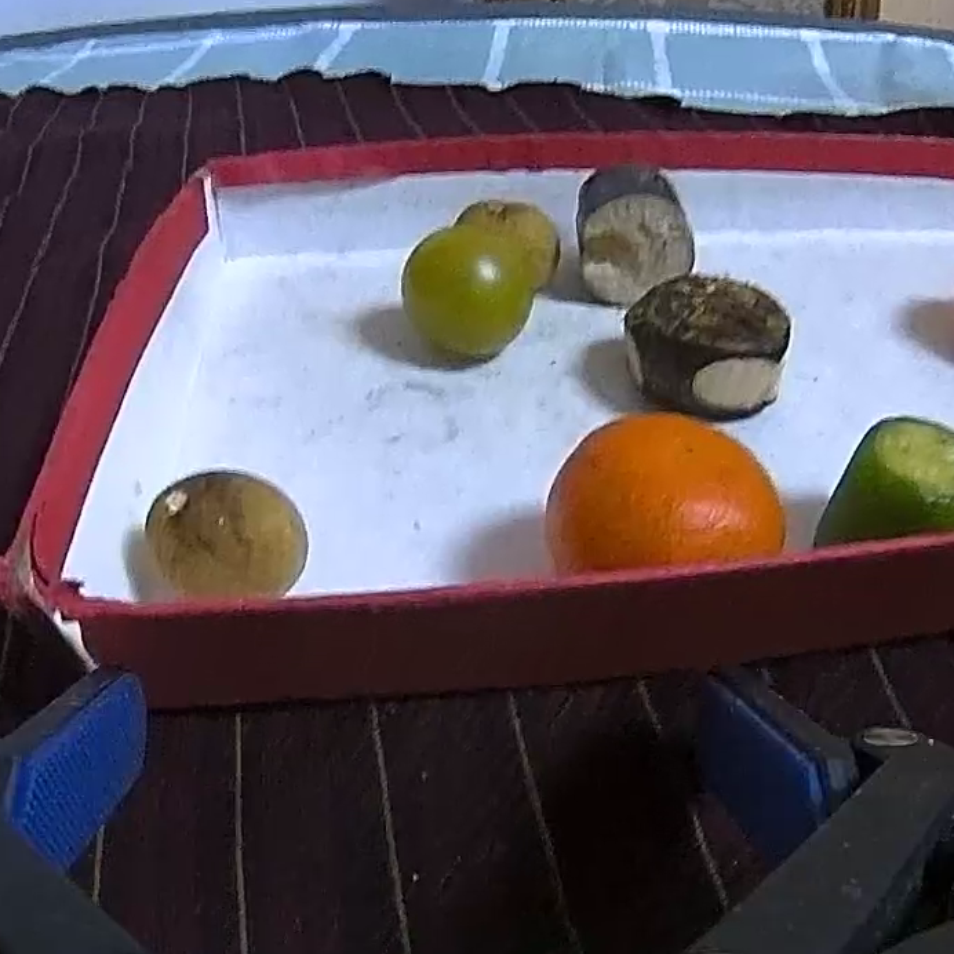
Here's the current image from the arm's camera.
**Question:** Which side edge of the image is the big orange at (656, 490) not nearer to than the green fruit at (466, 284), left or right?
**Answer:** left

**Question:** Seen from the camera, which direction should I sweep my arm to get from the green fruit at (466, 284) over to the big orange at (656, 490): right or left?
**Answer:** right

